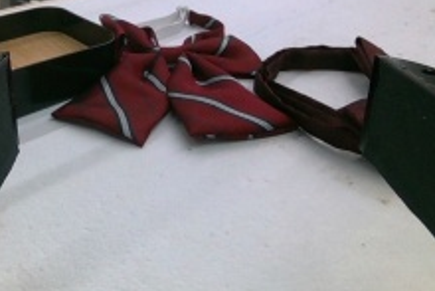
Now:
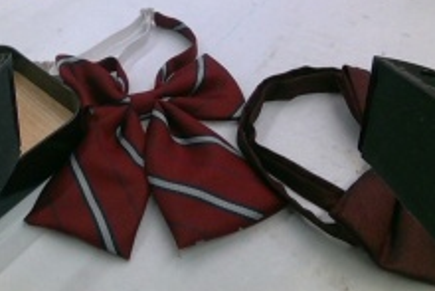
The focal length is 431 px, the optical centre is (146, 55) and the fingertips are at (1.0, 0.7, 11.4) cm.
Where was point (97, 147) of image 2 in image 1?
[126, 72]
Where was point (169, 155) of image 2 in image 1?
[190, 83]
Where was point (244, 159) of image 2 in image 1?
[259, 95]
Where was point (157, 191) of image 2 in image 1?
[176, 105]
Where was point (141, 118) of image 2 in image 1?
[168, 63]
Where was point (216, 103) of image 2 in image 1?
[237, 63]
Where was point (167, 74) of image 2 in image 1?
[195, 40]
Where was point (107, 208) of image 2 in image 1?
[129, 110]
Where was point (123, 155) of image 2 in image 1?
[148, 83]
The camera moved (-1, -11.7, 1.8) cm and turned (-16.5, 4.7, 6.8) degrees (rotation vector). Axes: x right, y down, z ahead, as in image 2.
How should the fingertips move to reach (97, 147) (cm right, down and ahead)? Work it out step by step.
In image 1: (126, 72)
Lens distortion: small
Corrected for the turn = (126, 72) rotated by (16.5, -4.7, -6.8) degrees = (84, -50)
Parallax in y = -50 - 147 = -197 px
Pixels from centre = -50 - 55 = -105 px
Depth = (focal length * move down - pixels from centre * move ahead) / parallax = (431 * (-11.7) - (-105) * 1.8) / (-197) = (-5042.7 - (-189)) / (-197) = -4853.7 / (-197) = 24.6 cm
Right of the camera = (x - centre x) * depth / focal length = (97 - 146) * 24.6 / 431 = -2.8 cm
Down from the camera = (y - centre y) * depth / focal length = (147 - 55) * 24.6 / 431 = 5.3 cm
From the fingertips = (right, down, depth) - fingertips = (-2.8, 5.3, 24.6) - (1.0, 0.7, 11.4) = (-3.8, 4.6, 13.2) cm
Would the fingertips close on that exact spot? no
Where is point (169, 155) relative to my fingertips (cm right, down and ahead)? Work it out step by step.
In image 1: (190, 83)
Lens distortion: small
Corrected for the turn = (190, 83) rotated by (16.5, -4.7, -6.8) degrees = (151, -46)
Parallax in y = -46 - 155 = -201 px
Pixels from centre = -46 - 55 = -101 px
Depth = (focal length * move down - pixels from centre * move ahead) / parallax = (431 * (-11.7) - (-101) * 1.8) / (-201) = (-5042.7 - (-181.8)) / (-201) = -4860.9 / (-201) = 24.2 cm
Right of the camera = (x - centre x) * depth / focal length = (169 - 146) * 24.2 / 431 = 1.3 cm
Down from the camera = (y - centre y) * depth / focal length = (155 - 55) * 24.2 / 431 = 5.6 cm
From the fingertips = (right, down, depth) - fingertips = (1.3, 5.6, 24.2) - (1.0, 0.7, 11.4) = (0.3, 4.9, 12.8) cm
Would the fingertips close on that exact spot? no
